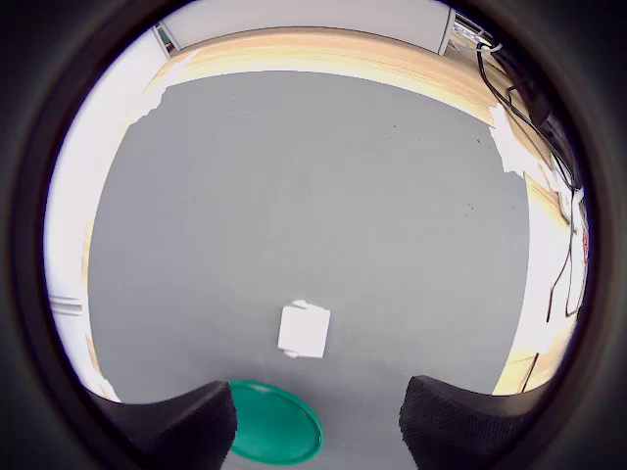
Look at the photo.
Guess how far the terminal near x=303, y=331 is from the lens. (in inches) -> Approximately 5.8 inches.
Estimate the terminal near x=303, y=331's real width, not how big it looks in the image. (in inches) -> Approximately 1.0 inches.
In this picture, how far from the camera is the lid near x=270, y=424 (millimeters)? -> Approximately 134 millimeters.
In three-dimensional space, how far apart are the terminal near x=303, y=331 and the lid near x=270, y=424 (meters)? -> Approximately 0.073 meters.
